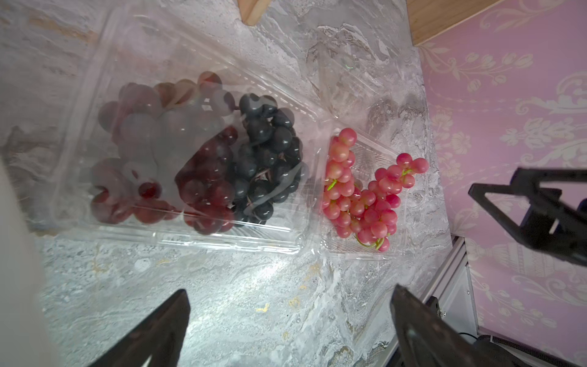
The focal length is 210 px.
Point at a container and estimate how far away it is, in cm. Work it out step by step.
Pixel: (151, 50)
Opposite edges: (181, 245), (207, 37)
Size in the image = sqrt((207 - 181)^2 + (245 - 37)^2) = 210 px
Physical size ≈ 18.5 cm
Depth = focal length * physical size / size in the image = 210 * 18.5 / 210 = 18.5 cm
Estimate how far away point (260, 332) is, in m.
0.223
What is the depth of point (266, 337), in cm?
22.7
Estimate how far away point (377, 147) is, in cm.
35.2
